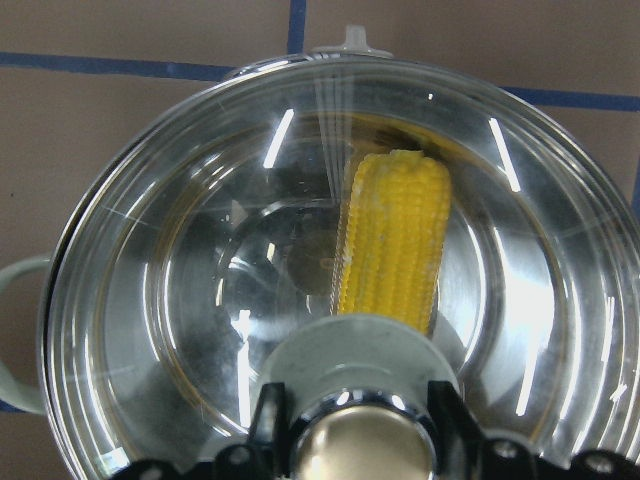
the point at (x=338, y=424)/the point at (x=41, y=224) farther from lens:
the point at (x=41, y=224)
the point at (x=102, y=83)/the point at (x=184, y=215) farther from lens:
the point at (x=102, y=83)
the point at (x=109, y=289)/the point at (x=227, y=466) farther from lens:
the point at (x=109, y=289)
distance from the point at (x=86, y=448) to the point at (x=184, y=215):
10.8 centimetres
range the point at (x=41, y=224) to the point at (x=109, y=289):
14.8 centimetres
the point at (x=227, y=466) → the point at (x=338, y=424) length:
3.4 centimetres
